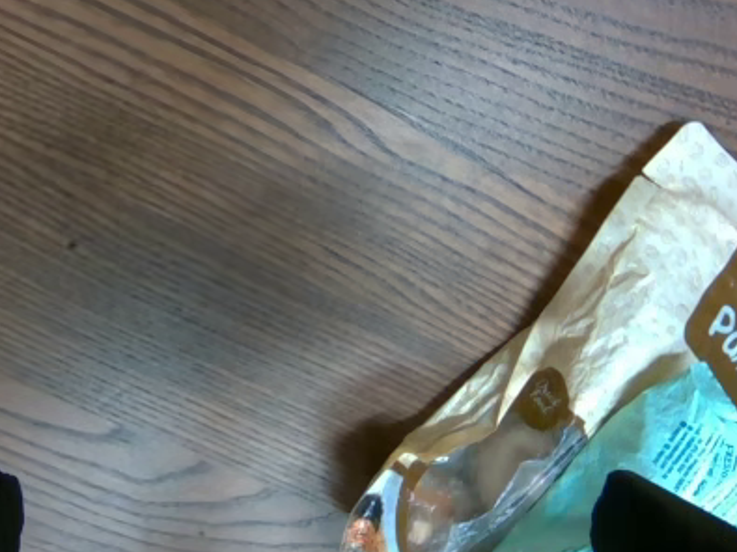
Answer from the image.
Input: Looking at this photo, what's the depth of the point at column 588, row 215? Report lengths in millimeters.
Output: In this image, the depth of the point at column 588, row 215 is roughly 243 mm.
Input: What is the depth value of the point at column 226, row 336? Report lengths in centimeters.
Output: Along the camera's viewing axis, the point at column 226, row 336 is 23.9 cm out.
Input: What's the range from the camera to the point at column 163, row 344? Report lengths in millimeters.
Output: Looking through the camera, the point at column 163, row 344 is about 237 mm away.
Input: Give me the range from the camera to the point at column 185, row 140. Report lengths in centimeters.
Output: From the lens, the point at column 185, row 140 is about 21.7 cm away.
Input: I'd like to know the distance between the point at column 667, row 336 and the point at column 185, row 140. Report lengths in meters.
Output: The estimated distance from the point at column 185, row 140 to the point at column 667, row 336 is 0.183 m.
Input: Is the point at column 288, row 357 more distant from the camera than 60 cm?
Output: no
